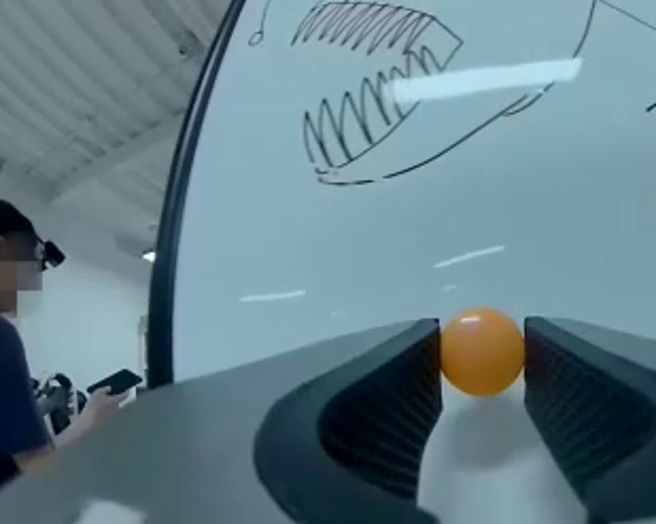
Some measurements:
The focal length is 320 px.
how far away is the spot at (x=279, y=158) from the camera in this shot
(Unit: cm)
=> approx. 20 centimeters
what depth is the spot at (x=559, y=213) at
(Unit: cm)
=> approx. 12 centimeters
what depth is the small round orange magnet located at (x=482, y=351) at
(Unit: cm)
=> approx. 11 centimeters
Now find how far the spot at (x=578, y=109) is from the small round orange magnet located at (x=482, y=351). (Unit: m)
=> approx. 0.14 meters
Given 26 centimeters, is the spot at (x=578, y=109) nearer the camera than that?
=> yes
